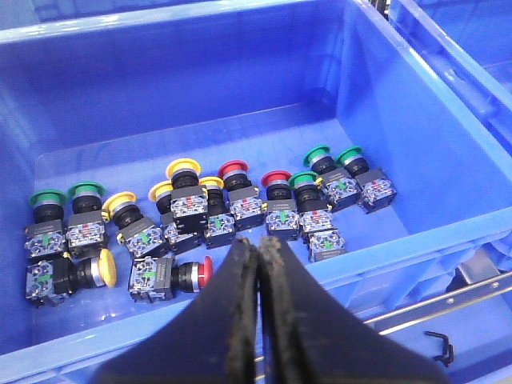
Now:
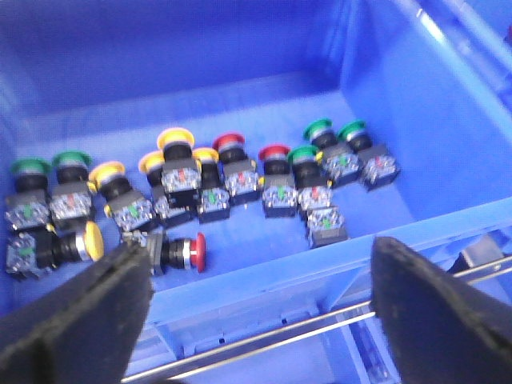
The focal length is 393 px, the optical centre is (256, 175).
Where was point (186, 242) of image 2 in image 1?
[194, 266]
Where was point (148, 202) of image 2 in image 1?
[158, 228]
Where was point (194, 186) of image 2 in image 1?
[201, 212]
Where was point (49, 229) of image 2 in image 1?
[65, 256]
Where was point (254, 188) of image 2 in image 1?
[258, 213]
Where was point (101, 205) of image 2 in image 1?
[113, 233]
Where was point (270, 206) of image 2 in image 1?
[273, 229]
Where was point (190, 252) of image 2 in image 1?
[198, 275]
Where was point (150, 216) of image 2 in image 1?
[160, 242]
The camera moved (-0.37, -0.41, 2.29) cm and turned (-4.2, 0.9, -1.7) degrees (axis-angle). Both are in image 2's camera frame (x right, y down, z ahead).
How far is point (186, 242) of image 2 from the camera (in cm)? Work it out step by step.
In image 1: (194, 266)
Lens distortion: small
With the camera's turn undone = (194, 266) rotated by (4.2, -0.9, 1.7) degrees = (186, 234)
Parallax in y = 234 - 242 = -8 px, too small to triangulate
Depth ≈ 36.5 cm
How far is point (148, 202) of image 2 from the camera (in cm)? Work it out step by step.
In image 1: (158, 228)
Lens distortion: small
With the camera's turn undone = (158, 228) rotated by (4.2, -0.9, 1.7) degrees = (151, 196)
Parallax in y = 196 - 202 = -6 px, too small to triangulate
Depth ≈ 38.6 cm
